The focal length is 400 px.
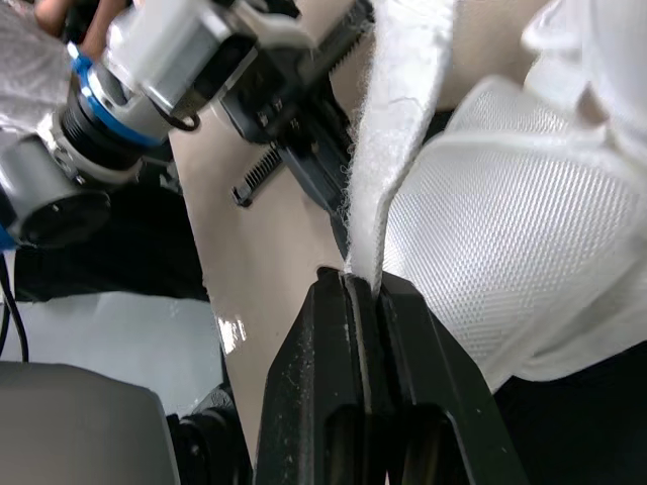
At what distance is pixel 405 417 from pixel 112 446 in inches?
11.91

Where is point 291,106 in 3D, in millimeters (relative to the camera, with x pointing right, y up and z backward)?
(-14, 65, -184)

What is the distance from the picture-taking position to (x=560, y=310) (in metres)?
0.125

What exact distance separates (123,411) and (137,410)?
1.1 centimetres

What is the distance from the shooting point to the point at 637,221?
11.6 centimetres

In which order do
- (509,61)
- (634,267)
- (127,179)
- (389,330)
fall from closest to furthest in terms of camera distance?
(389,330), (634,267), (509,61), (127,179)

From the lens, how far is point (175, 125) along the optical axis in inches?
9.76

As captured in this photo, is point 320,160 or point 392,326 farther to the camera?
point 320,160

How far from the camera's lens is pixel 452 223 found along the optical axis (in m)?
0.150

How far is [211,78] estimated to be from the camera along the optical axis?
0.556 ft

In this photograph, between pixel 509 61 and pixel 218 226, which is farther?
pixel 218 226

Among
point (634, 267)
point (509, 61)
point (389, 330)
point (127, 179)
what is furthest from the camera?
point (127, 179)

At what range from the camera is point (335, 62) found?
17.8cm

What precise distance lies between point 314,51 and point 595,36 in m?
0.118

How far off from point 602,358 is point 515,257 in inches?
1.96

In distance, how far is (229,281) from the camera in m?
0.309

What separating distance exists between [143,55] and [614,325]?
19.8cm

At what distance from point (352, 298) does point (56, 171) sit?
27.5 centimetres

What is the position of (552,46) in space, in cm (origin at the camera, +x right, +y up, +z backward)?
(10.1, 8.7, -16.9)

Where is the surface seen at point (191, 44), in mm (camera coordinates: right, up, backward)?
(-50, 78, -151)

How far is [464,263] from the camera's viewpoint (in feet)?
0.458

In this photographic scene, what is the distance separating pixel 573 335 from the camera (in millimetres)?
138

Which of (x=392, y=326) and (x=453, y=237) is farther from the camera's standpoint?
(x=453, y=237)
